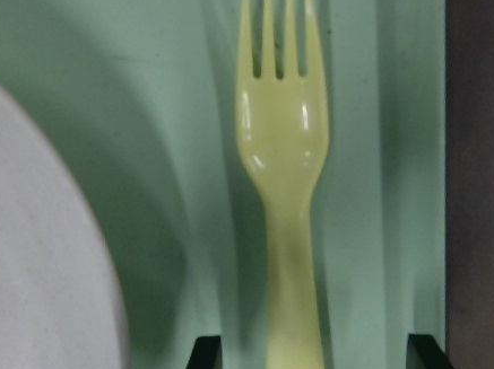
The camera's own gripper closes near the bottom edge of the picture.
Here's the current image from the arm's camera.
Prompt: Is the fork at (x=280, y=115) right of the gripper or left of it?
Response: left

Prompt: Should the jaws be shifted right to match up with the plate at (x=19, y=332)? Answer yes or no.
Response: no

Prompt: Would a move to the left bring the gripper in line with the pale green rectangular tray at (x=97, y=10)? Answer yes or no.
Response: yes

